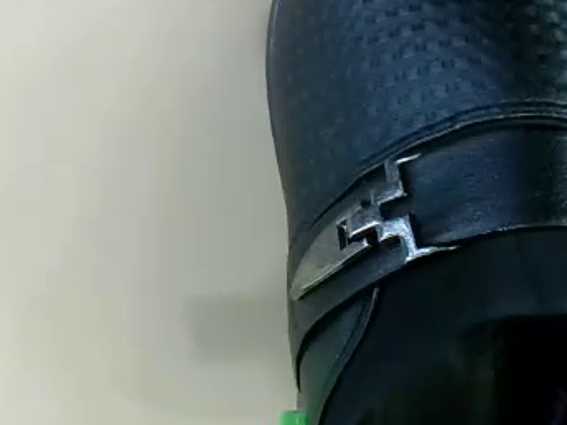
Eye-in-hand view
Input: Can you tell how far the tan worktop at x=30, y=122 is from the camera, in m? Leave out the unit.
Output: 0.216
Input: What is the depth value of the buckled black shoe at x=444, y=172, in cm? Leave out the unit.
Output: 11.3
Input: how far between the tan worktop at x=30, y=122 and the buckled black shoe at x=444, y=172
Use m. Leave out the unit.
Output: 0.167
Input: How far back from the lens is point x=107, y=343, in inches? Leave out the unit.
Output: 9.4
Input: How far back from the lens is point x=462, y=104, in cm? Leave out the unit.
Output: 11.8
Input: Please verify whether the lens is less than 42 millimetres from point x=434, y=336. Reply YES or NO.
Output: NO
